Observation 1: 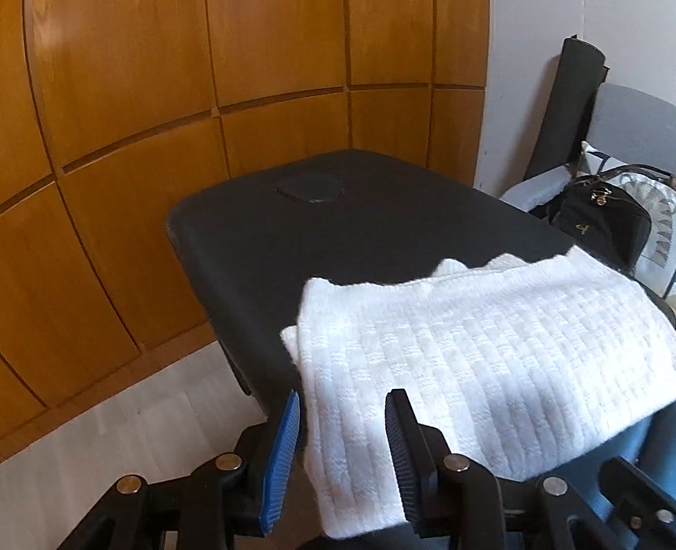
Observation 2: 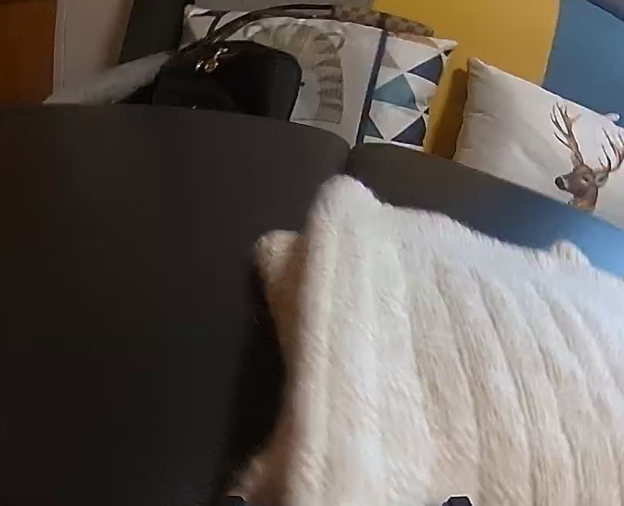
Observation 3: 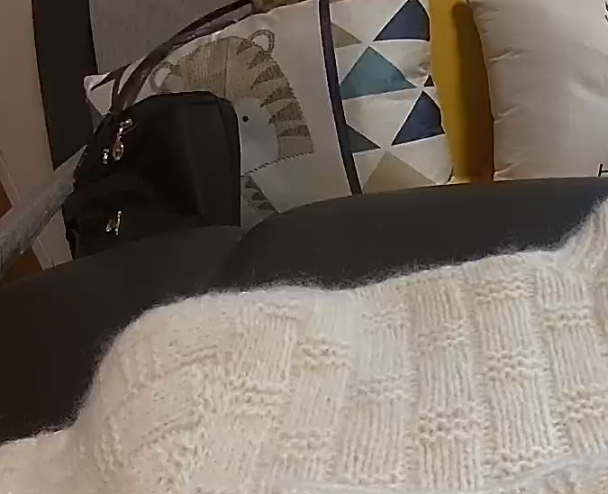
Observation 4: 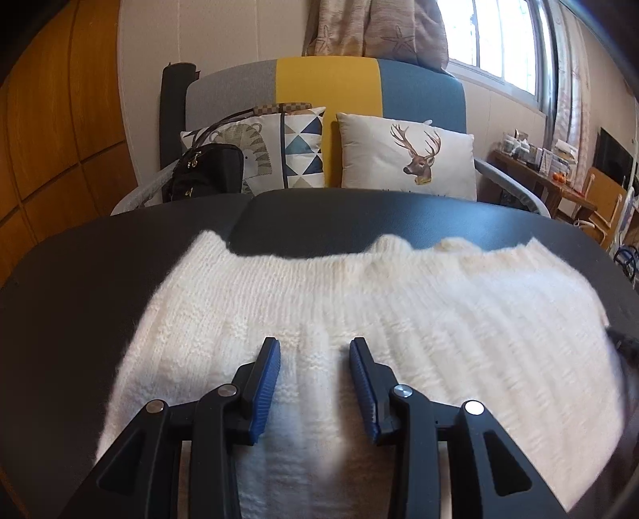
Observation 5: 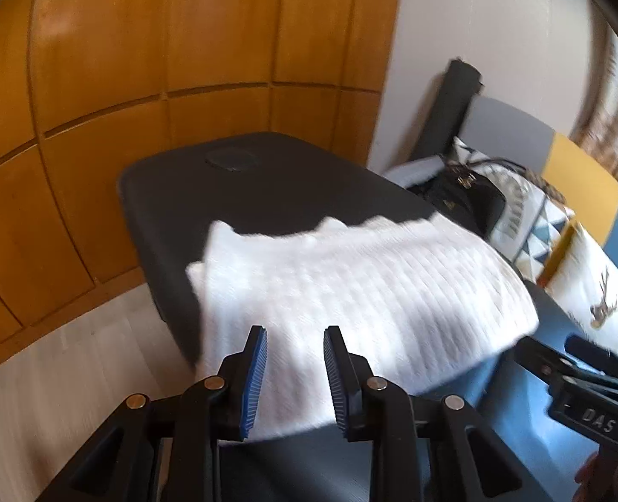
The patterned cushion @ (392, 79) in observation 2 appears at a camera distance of 0.827 metres.
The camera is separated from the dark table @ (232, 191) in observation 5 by 0.478 metres.
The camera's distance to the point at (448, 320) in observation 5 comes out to 0.257 metres.
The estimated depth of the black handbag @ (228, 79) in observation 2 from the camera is 0.775 metres.
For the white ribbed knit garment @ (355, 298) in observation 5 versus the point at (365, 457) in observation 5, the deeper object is the white ribbed knit garment @ (355, 298) in observation 5.
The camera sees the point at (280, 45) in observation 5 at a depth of 0.701 metres.
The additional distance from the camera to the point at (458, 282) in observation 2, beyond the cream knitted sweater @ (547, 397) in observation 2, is 0.052 metres.
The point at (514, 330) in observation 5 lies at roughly 0.261 metres from the camera.
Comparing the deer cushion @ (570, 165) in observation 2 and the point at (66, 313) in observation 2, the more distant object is the deer cushion @ (570, 165) in observation 2.
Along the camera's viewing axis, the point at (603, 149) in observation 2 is 0.822 metres out.
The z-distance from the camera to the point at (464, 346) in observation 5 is 0.239 metres.
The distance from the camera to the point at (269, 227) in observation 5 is 0.397 metres.
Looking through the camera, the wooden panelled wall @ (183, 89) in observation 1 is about 0.590 metres away.
